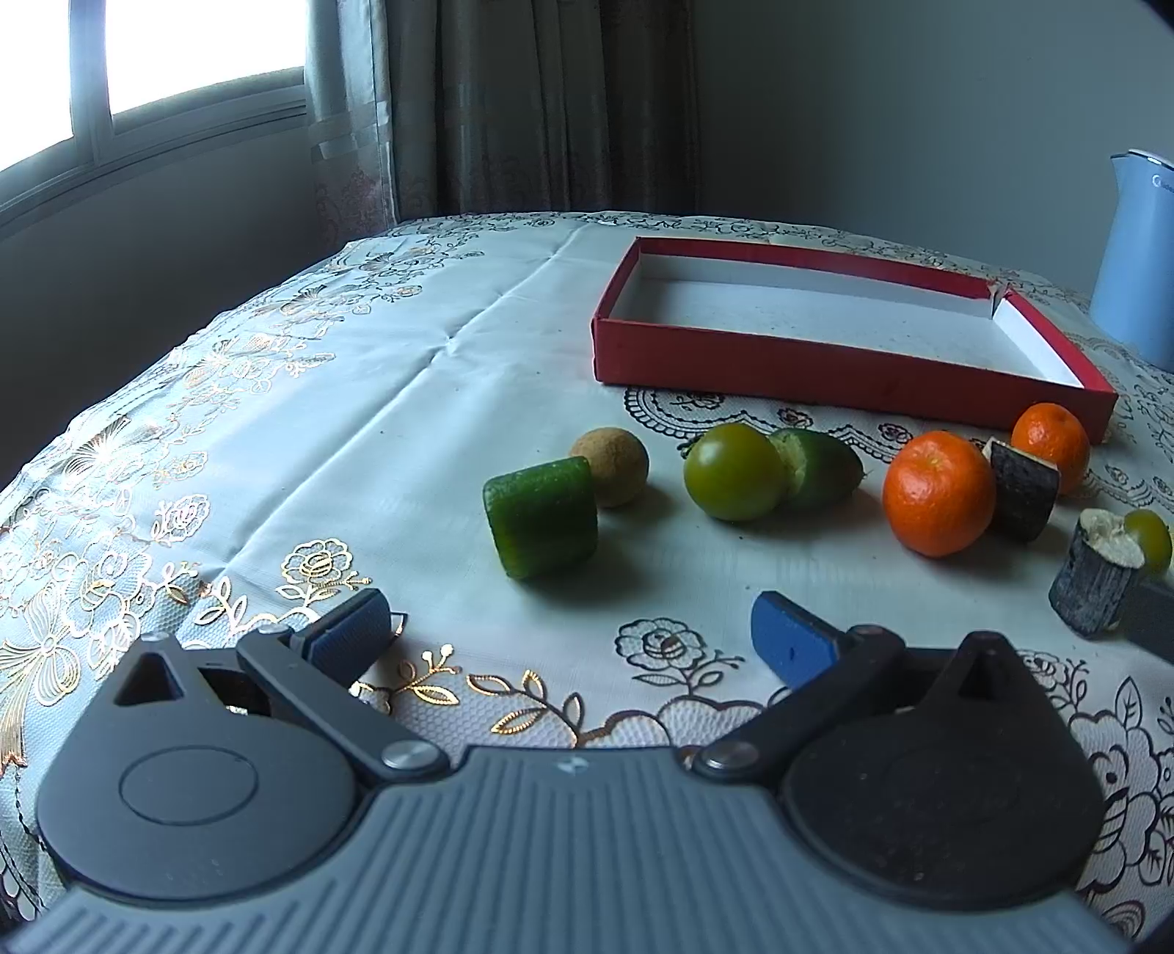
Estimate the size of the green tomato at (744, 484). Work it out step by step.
Actual size ≈ 3.5 cm
Edge pixels: (699, 439), (770, 510)
Size in pixels = √((770 − 699)² + (510 − 439)²) = 100 px
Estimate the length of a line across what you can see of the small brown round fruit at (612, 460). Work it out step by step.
Actual size ≈ 2.8 cm
Edge pixels: (594, 429), (634, 498)
Size in pixels = √((634 − 594)² + (498 − 429)²) = 80 px
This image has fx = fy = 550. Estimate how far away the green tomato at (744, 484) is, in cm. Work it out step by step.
Depth = focal length × actual size / size in pixels = 550 × 3.5 / 100 = 19.2 cm
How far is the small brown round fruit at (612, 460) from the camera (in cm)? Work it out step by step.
Depth = focal length × actual size / size in pixels = 550 × 2.8 / 80 = 19.2 cm
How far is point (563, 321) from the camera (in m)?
0.34
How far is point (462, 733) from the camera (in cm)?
12.6
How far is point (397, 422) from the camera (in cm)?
25.3
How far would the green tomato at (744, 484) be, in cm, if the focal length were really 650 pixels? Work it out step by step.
Depth = focal length × actual size / size in pixels = 650 × 3.5 / 100 = 22.8 cm
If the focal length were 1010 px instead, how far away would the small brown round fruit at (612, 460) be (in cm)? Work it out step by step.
Depth = focal length × actual size / size in pixels = 1010 × 2.8 / 80 = 35.4 cm
